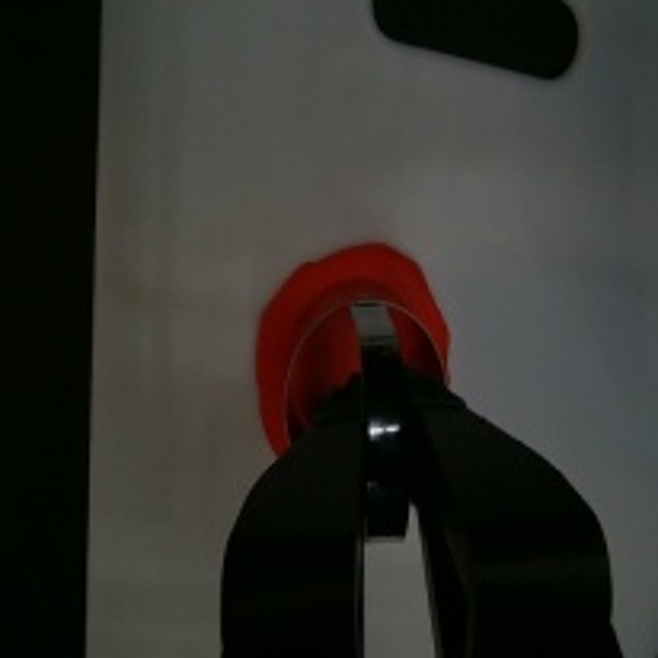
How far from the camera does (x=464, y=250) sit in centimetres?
20.8

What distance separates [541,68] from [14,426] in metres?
0.24

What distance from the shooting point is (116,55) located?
189 millimetres

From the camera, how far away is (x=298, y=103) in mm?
195

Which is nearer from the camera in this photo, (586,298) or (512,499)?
(512,499)

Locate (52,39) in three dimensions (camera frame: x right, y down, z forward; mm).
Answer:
(-100, -79, 188)

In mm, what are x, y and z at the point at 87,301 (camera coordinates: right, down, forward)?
(-96, -8, 204)

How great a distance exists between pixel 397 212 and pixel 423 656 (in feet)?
0.53

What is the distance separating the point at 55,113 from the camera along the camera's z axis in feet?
0.63

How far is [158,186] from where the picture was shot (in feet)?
0.65

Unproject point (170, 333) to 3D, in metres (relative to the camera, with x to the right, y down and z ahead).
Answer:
(-0.064, 0.002, 0.208)

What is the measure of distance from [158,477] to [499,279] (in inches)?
6.30

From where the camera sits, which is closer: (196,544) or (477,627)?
(477,627)

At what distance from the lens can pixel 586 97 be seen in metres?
0.20

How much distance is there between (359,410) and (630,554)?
19.6 cm

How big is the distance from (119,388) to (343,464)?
0.484ft

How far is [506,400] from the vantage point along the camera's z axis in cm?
21.9

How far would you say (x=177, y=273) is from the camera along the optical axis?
0.20 metres

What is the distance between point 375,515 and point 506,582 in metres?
0.04

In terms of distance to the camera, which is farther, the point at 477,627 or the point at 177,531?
the point at 177,531

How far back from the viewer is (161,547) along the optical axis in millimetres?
224
